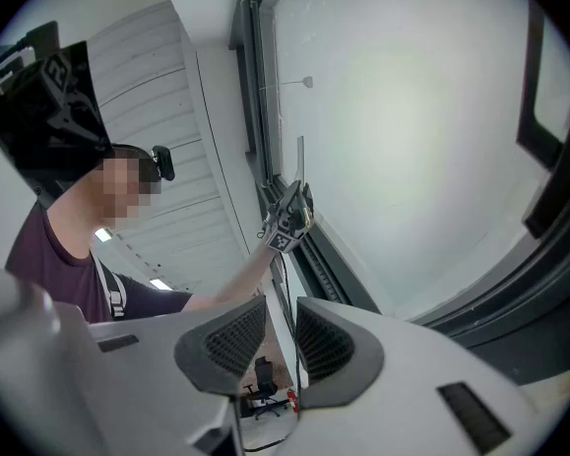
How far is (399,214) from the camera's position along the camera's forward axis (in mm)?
219

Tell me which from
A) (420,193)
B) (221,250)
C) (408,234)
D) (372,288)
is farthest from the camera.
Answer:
(221,250)

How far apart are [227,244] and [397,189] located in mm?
2237

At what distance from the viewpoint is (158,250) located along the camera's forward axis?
5.837ft

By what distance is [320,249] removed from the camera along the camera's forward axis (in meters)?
0.435

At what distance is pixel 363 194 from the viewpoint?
288 millimetres

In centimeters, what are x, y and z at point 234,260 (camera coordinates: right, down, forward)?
(-85.2, 55.4, 243.2)

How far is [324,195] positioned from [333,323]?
0.405m

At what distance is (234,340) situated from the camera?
74 mm

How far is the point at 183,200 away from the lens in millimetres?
1525

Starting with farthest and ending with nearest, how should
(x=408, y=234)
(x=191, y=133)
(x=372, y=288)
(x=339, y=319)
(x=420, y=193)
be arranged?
(x=191, y=133) > (x=372, y=288) > (x=408, y=234) > (x=420, y=193) > (x=339, y=319)

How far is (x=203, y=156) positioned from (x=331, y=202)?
4.815 feet

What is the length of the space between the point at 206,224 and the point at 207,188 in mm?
505

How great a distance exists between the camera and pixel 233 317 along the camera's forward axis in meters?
0.074

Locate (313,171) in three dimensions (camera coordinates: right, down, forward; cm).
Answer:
(9.1, -17.8, 45.2)

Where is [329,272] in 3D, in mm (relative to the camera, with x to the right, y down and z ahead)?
(120, 120, 386)

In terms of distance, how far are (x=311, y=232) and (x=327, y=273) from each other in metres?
0.146

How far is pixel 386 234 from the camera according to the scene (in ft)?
0.838

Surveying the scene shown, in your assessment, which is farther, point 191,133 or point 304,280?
point 191,133

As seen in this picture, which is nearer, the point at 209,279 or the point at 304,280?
the point at 304,280

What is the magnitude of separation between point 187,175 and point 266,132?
1.277 meters

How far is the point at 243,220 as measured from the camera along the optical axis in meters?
1.813

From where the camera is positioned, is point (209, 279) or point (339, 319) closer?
point (339, 319)
